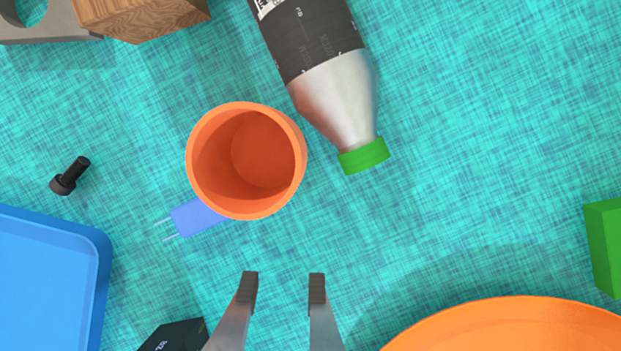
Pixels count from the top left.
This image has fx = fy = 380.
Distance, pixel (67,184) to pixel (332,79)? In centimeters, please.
20.8 cm
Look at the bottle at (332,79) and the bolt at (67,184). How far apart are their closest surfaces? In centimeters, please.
15.5 cm
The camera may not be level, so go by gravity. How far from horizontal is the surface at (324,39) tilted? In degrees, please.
12 deg
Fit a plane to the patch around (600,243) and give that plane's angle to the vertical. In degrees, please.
0 deg
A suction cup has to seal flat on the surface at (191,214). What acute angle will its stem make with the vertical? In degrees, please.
0 deg
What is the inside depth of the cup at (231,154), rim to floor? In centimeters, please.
5.7 cm
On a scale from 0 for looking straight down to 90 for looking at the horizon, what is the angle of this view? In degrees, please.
11 deg
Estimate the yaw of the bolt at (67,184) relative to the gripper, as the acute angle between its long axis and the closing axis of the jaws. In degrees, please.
45 deg
